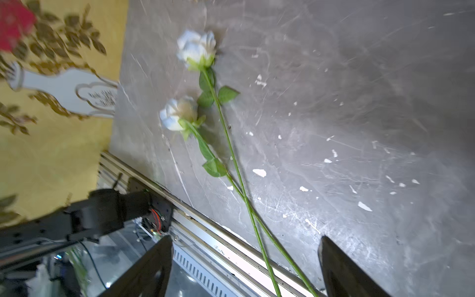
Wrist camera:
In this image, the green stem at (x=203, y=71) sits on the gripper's left.
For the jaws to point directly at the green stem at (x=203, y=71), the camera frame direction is up.
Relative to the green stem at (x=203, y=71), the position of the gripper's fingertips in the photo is lower.
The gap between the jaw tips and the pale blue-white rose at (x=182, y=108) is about 29cm.
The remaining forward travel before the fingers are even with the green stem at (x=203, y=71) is 31cm.
